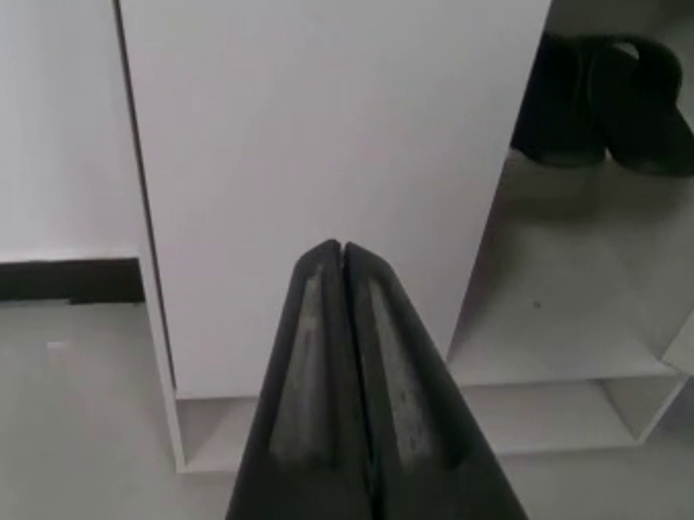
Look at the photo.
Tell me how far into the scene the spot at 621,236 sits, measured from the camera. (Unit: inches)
approximately 27.5in
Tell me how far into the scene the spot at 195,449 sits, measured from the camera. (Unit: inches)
approximately 24.5in
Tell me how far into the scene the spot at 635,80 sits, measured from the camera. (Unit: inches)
approximately 21.2in
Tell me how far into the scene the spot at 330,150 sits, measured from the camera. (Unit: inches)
approximately 16.6in
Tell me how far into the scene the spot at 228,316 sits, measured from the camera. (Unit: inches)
approximately 20.2in
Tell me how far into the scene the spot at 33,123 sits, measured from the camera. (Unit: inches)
approximately 24.0in
